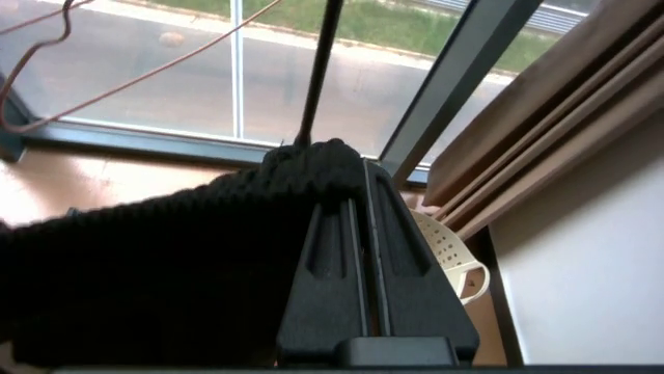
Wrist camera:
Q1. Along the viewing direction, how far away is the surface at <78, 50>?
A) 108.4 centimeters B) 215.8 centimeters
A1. A

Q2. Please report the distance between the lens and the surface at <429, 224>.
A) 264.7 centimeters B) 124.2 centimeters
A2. B

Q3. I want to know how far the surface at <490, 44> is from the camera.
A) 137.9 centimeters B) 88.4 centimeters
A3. B

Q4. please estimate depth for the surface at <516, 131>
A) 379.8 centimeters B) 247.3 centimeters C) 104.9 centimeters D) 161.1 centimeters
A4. C

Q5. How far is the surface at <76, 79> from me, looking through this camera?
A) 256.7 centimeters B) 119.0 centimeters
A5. B

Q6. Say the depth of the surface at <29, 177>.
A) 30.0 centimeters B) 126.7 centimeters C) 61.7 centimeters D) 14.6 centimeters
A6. B

